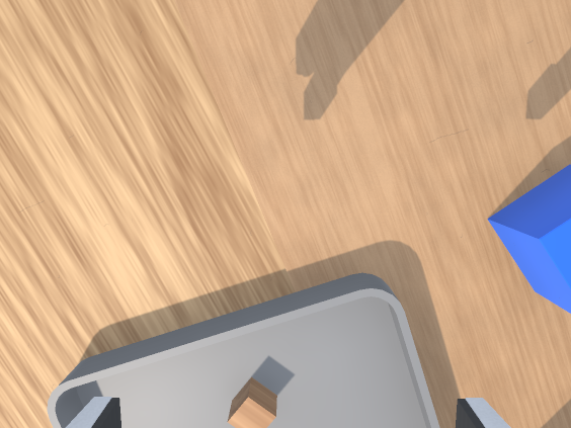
Between the cube located at column 562, row 240 and the tray located at column 301, row 361, the lens is nearest to the cube.
From the viewpoint of this photo, the block located at column 253, row 409 is 24.3cm away.
From the lens, pixel column 232, row 69 is about 23.7cm away.
Going straight from the block located at column 253, row 409 to the cube located at column 562, row 240 covers 17.7cm.
Looking through the camera, pixel column 253, row 44 is about 23.5cm away.
Seen from the camera, pixel column 237, row 189 lies at a depth of 25.0cm.
The z-distance from the camera to pixel column 350, row 76 is 23.7cm.
